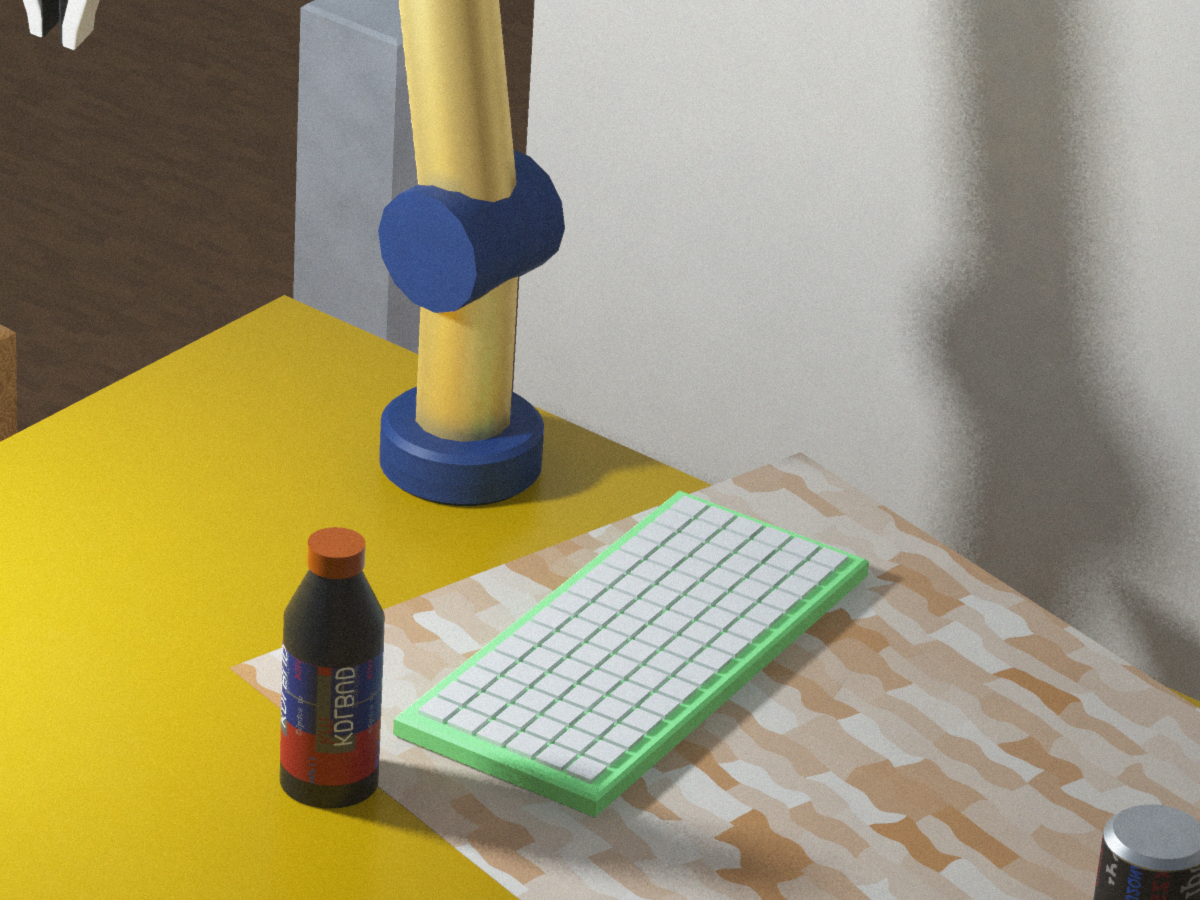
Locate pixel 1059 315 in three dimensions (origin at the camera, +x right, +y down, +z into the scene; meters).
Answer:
(0.291, -0.085, 2.709)

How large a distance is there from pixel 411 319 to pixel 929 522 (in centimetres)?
97.8

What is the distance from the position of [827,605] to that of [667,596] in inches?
3.74

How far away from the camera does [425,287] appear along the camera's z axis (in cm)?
248.5

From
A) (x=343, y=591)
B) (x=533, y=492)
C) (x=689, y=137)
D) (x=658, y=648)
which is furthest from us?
(x=689, y=137)

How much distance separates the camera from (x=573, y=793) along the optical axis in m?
2.276

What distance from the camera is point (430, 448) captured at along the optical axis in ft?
8.308

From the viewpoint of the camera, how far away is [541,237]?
8.185 feet

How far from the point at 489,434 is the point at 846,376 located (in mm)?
376

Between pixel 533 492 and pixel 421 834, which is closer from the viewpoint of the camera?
pixel 421 834

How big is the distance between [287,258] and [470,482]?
2.273 meters

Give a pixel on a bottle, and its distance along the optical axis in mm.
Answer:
[332,677], 2228 mm

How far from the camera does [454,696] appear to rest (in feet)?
7.673

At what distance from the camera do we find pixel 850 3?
272.0 centimetres

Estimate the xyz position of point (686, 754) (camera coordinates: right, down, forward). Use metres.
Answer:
(0.047, 0.166, 2.334)

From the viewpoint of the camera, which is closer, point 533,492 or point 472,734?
point 472,734

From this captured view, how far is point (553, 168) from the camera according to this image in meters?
2.936

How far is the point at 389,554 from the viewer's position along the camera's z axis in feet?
8.182
